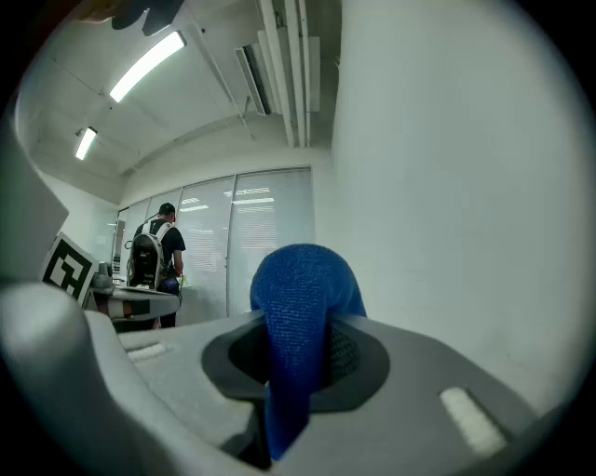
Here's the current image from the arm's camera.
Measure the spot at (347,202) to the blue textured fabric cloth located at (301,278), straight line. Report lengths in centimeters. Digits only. 121
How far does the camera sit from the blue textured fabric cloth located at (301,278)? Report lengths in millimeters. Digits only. 85
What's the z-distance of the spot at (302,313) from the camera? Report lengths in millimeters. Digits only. 76
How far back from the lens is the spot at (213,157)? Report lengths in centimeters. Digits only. 196
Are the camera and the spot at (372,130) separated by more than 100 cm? nope
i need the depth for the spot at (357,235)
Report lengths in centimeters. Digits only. 96
